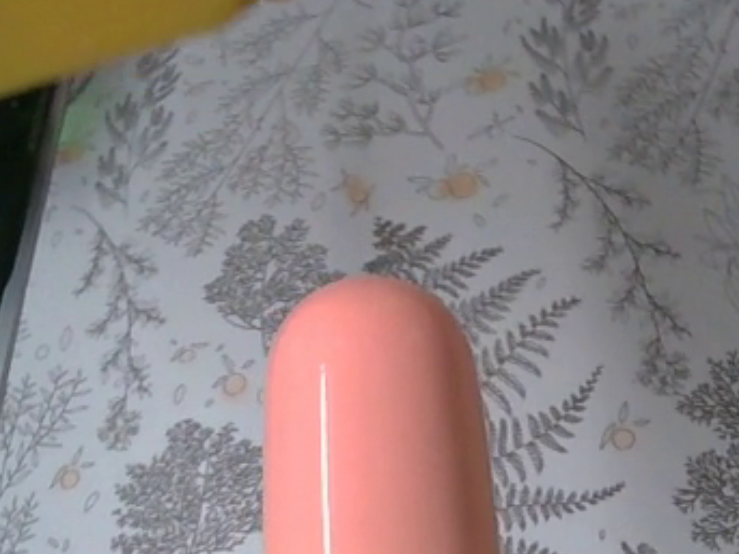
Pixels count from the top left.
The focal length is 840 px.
The camera is separated from the surface at column 100, row 270 by 36.9 cm.
In this image, the depth of the surface at column 638, row 91 is roughly 35.6 cm.
From the lens, the surface at column 434, row 516 is about 6.8 cm away.
Looking through the camera, the surface at column 563, row 100 is about 36.2 cm away.
From the viewpoint of this photo, the surface at column 720, row 151 is 33.0 cm away.
The distance from the camera to the surface at column 608, row 248 is 31.7 cm.
From where the picture was taken, the surface at column 199, row 501 is about 29.7 cm away.
